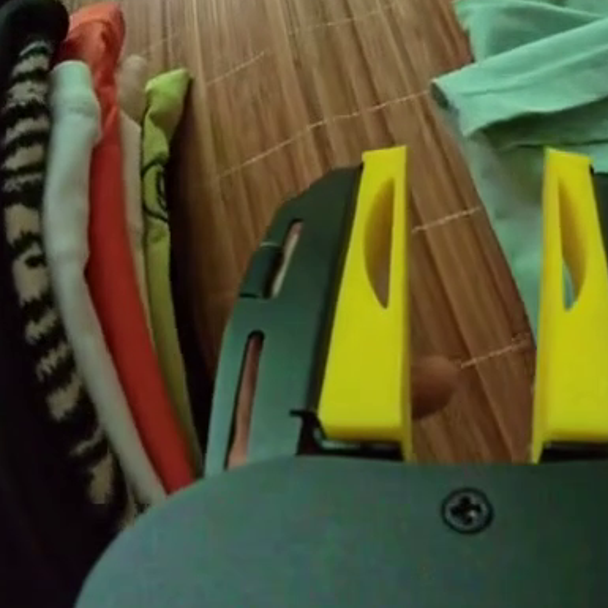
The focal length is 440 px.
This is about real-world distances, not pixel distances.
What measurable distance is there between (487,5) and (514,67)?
0.170 ft

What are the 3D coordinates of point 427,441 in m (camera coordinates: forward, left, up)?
(0.252, -0.065, -0.081)

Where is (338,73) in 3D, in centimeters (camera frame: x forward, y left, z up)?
(27.3, -1.7, 15.1)

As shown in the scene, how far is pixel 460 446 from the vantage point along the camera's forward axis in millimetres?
245

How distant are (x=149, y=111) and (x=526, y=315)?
0.928 feet

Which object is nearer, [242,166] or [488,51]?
[488,51]

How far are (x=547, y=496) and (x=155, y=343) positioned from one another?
26.0 cm

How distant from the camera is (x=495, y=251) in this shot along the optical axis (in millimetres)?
234

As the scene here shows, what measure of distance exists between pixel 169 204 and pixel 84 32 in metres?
0.14

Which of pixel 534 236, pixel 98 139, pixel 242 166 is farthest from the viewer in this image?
pixel 242 166

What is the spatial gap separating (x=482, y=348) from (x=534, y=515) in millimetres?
201

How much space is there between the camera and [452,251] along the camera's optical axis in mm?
244

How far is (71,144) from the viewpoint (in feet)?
0.78

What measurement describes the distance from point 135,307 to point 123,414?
59 millimetres

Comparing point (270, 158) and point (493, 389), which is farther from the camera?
point (270, 158)

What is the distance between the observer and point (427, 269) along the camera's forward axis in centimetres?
25.1

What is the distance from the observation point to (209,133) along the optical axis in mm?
318

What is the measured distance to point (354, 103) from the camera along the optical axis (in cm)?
26.8

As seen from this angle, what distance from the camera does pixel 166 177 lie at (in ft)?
1.10

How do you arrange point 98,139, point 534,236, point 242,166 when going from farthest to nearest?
point 242,166
point 98,139
point 534,236

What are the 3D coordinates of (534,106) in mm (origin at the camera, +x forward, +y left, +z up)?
(193, -117, 101)

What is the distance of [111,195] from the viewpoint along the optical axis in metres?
0.26
